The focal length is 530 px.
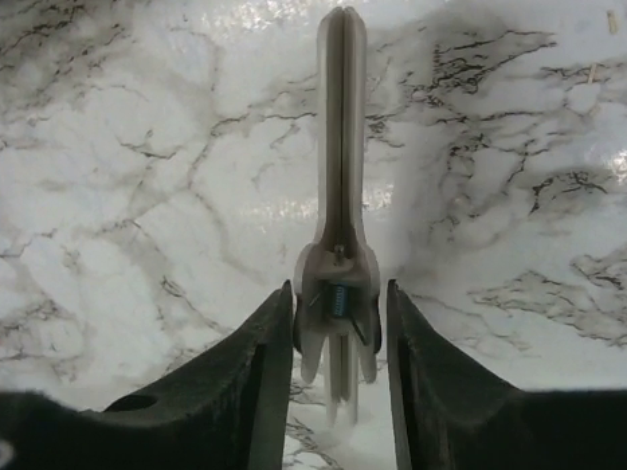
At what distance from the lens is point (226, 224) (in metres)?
0.242

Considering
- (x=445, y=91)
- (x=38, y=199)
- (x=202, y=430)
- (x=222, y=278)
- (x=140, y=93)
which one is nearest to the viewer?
(x=202, y=430)

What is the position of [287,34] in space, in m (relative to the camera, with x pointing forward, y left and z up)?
(0.196, 0.009, 0.074)

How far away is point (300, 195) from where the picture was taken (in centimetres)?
22.1

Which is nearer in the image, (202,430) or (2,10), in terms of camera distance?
(202,430)

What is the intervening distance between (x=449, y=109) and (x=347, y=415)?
0.519ft

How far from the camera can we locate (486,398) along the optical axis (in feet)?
0.236

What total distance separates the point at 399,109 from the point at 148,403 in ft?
0.473

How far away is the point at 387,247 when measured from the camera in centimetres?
21.3

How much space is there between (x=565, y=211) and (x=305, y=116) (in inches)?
4.09

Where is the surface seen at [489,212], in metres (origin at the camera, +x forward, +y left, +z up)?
(0.192, -0.066, 0.008)

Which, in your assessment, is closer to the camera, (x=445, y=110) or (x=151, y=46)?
(x=445, y=110)

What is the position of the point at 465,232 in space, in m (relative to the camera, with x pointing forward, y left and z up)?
(0.199, -0.059, 0.001)

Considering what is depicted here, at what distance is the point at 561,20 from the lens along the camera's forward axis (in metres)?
0.159

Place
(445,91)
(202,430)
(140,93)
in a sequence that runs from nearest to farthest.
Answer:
(202,430), (445,91), (140,93)

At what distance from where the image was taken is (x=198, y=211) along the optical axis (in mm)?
245

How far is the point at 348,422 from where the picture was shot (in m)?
0.263

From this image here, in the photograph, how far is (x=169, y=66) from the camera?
221mm

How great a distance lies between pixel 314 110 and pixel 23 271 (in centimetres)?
20.7

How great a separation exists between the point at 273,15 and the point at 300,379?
0.546 ft

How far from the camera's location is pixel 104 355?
0.314 meters

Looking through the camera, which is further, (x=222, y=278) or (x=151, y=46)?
(x=222, y=278)

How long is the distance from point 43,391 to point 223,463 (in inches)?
13.14
